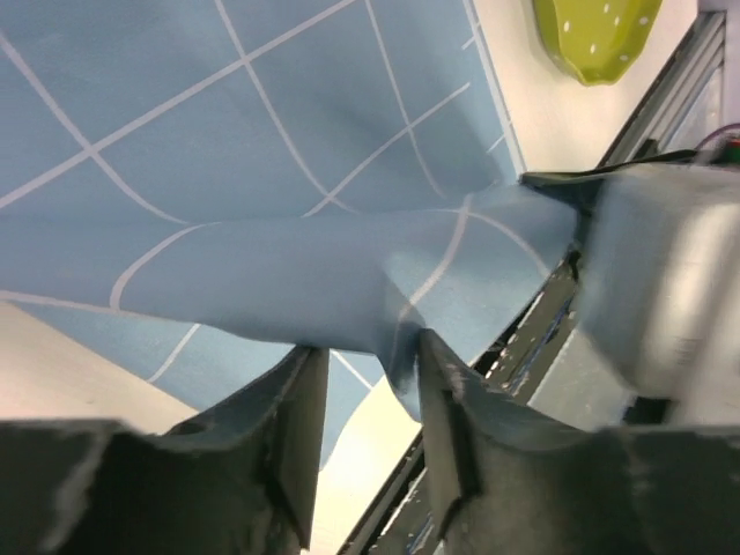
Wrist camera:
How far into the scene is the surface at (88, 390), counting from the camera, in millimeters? 215mm
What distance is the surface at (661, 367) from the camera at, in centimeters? 8.0cm
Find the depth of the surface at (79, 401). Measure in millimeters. 214mm
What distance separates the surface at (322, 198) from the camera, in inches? 10.6in
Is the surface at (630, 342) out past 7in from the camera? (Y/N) N
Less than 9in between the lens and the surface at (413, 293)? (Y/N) Y
